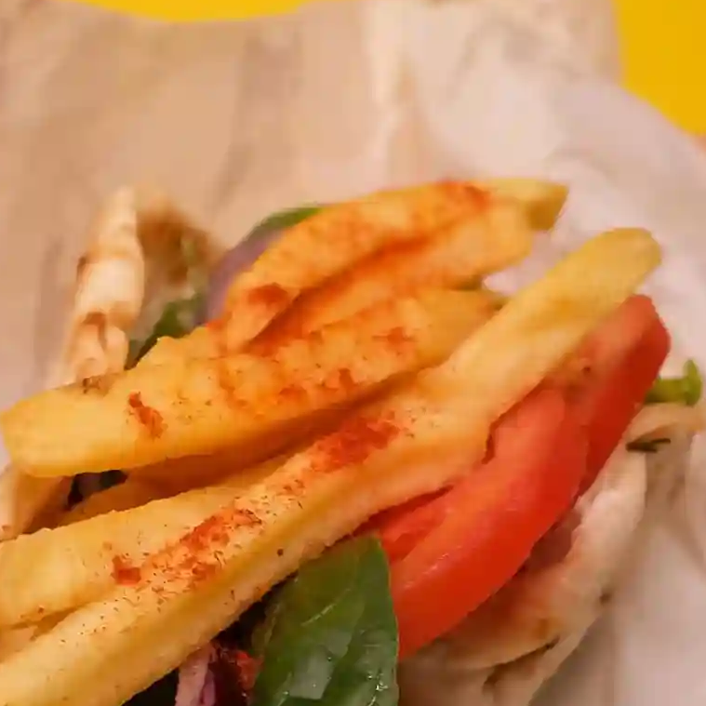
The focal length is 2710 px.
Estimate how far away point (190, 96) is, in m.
0.49
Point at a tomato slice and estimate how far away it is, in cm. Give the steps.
Pixel: (519, 479)
Edges: (398, 648), (660, 317)
Apparent size = √((660 - 398)² + (648 - 317)²) = 422 px
True size ≈ 6.0 cm
Distance = focal length · true size / apparent size = 2710 · 6.0 / 422 = 38.5 cm
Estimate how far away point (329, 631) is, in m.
0.36
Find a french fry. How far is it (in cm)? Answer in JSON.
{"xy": [275, 527], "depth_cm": 36.3}
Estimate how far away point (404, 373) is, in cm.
39.4
